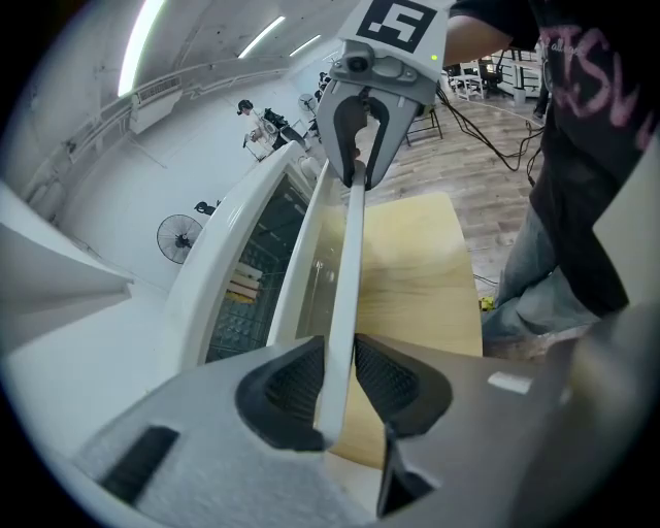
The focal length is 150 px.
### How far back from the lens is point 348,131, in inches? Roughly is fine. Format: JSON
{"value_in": 6}

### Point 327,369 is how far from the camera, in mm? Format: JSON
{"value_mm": 90}

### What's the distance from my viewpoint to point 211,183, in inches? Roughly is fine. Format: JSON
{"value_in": 88}

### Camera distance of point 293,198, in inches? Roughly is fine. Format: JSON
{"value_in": 11}

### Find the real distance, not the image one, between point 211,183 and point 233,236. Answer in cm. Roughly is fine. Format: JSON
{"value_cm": 327}

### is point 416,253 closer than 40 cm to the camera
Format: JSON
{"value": true}

